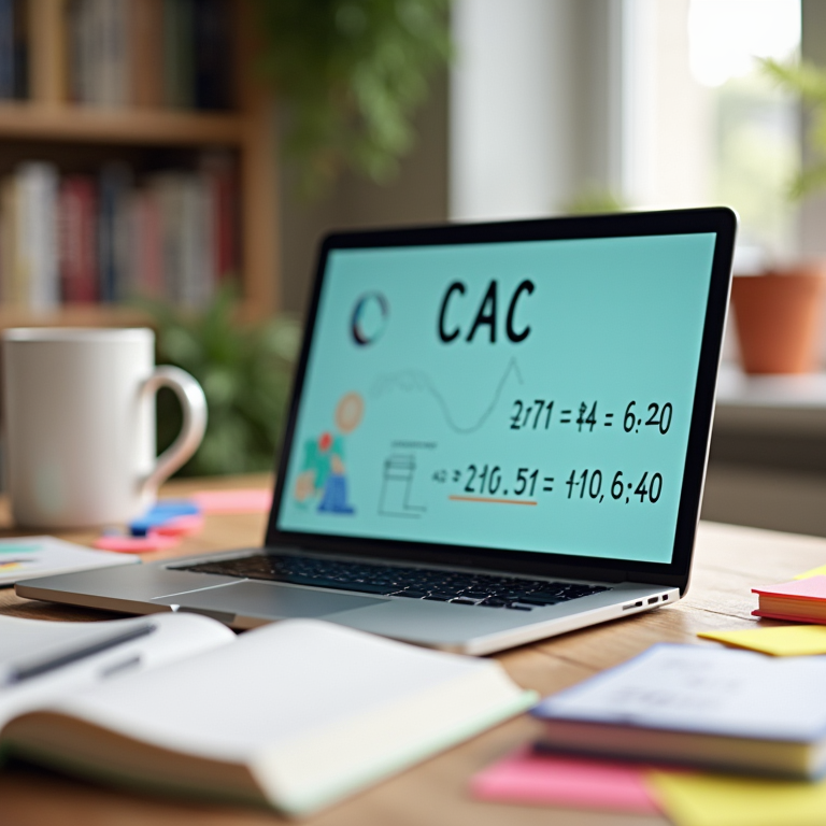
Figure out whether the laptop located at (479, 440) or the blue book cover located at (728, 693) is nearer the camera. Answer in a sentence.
When the blue book cover located at (728, 693) and the laptop located at (479, 440) are compared by distance to the camera, the closer is the blue book cover.
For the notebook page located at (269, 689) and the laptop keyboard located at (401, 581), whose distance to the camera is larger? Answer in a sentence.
When the notebook page located at (269, 689) and the laptop keyboard located at (401, 581) are compared by camera distance, the farther is the laptop keyboard.
